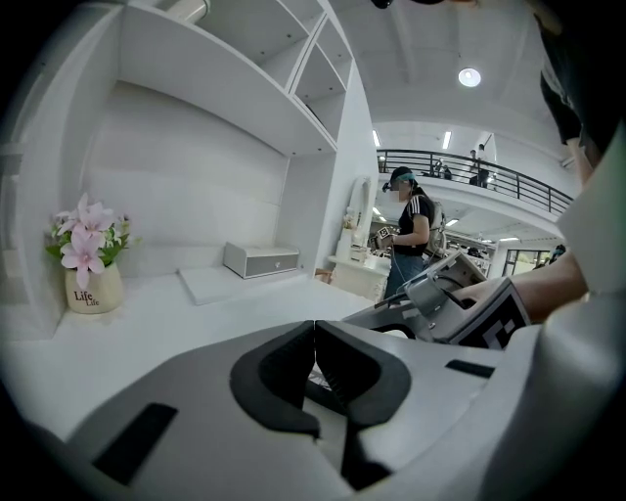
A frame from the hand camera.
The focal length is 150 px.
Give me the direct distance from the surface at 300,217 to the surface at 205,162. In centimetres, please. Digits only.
38.6
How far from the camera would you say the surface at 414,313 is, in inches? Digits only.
4.7
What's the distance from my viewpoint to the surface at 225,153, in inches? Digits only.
15.5
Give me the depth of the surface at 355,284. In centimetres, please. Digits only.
103.5
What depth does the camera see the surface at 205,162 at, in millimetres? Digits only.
354
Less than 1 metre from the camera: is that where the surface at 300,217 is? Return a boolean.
True
